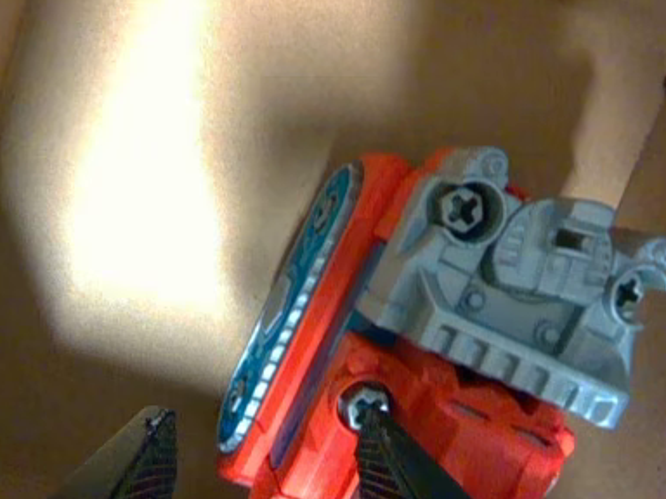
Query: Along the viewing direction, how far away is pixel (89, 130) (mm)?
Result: Roughly 143mm.
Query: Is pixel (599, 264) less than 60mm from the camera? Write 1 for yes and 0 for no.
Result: 0
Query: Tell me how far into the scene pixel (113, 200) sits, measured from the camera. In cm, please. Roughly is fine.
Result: Looks like 15cm.
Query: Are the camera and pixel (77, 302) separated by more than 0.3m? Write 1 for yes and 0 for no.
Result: 0
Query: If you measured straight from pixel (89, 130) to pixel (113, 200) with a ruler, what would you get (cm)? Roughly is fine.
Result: Looks like 2cm.
